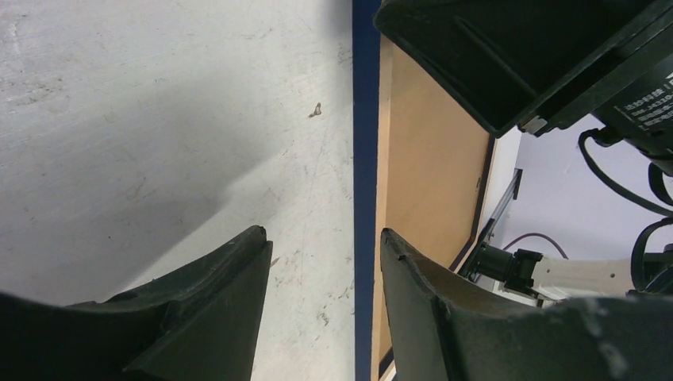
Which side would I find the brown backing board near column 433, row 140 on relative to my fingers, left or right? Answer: right
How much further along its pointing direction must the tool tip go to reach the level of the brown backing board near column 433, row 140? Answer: 17.3 cm
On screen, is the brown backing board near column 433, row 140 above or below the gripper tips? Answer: above
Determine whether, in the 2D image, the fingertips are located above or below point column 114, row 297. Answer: above
